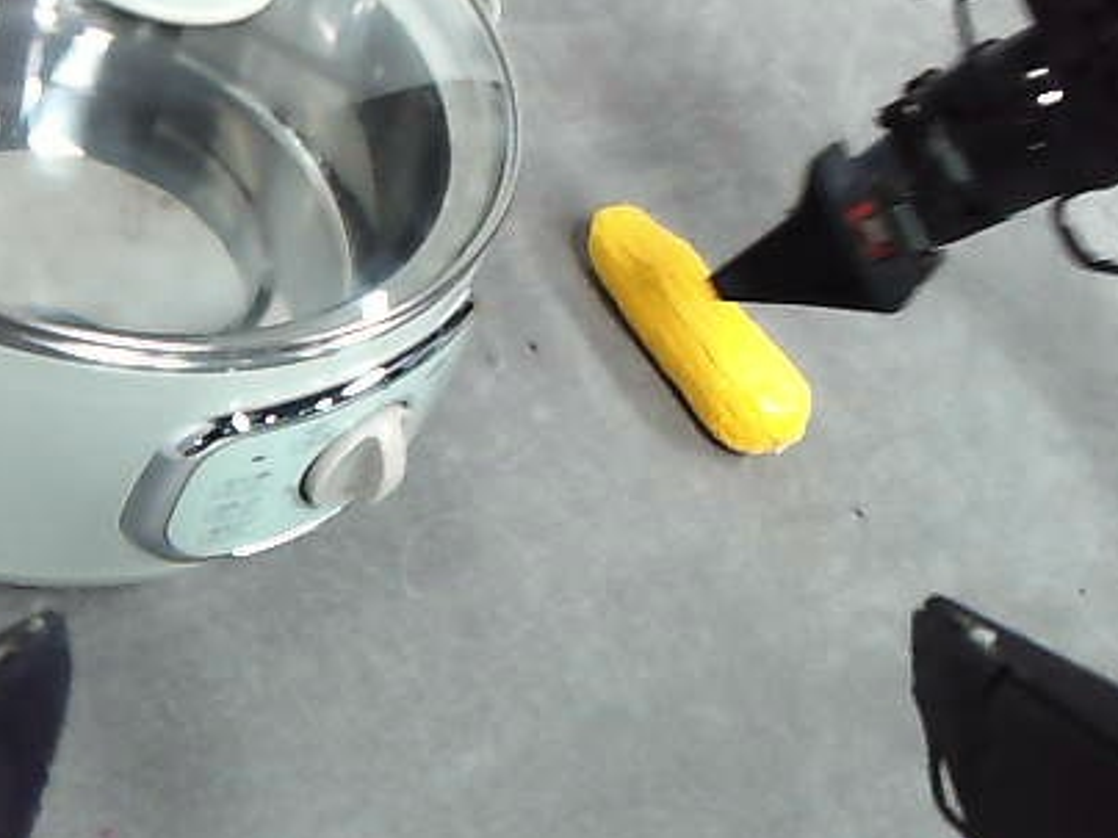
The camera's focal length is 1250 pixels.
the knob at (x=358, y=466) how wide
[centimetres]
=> 3.3 centimetres
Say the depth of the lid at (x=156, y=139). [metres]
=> 0.454 metres
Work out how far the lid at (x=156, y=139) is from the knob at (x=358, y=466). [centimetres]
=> 17.2 centimetres
